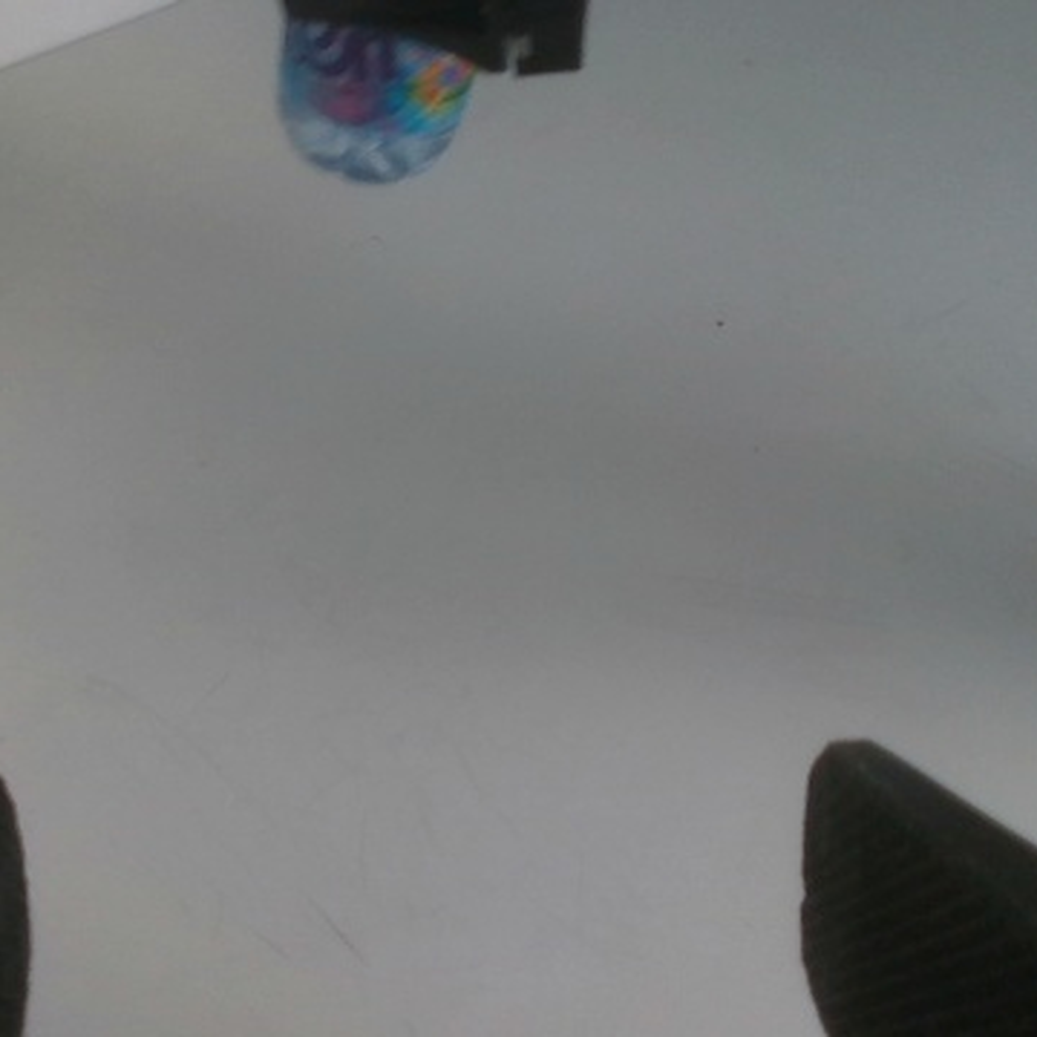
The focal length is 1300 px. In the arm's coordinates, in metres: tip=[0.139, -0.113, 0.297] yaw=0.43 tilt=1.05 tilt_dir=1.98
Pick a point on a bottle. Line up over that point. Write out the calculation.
Bottle: at (375, 87)
Spot straight below the gripper: below the picture
Error right in the picture: about -0.001 m
Error up in the picture: about 0.303 m
Picture right, in the arm's axes = (cos(yaw), sin(yaw)) = (cos(0.43), sin(0.43)) = (0.909, 0.417)
Picture up, in the arm's axes = (-sin(yaw), cos(yaw)) = (-0.417, 0.909)
Move = error right * picture right + error up * picture up = -0.001 * (0.909, 0.417) + 0.303 * (-0.417, 0.909) = (-0.127, 0.275) m
Goal = tip + move = (0.139, -0.113) + (-0.127, 0.275) = (0.012, 0.162) m
Distance to move = sqrt((-0.127)^2 + 0.275^2) = 0.303 m
Lined up before the move (within 0.02 m)? 0.303 >= 0.02, so no
